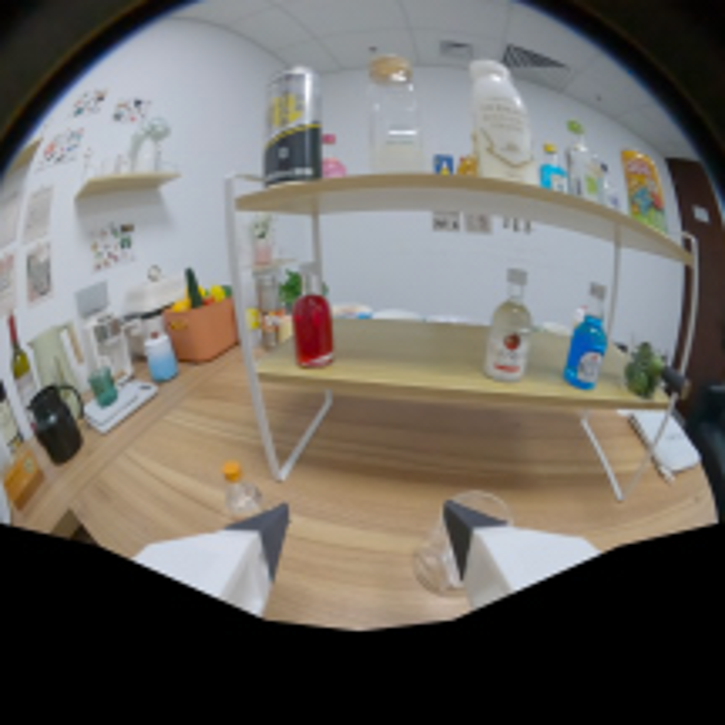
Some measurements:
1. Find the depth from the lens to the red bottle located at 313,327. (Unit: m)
0.265 meters
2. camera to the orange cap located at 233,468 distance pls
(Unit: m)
0.237 meters
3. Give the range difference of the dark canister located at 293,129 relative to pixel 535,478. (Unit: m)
-0.136 meters
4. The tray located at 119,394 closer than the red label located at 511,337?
no
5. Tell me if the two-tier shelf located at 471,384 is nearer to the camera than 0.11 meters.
no
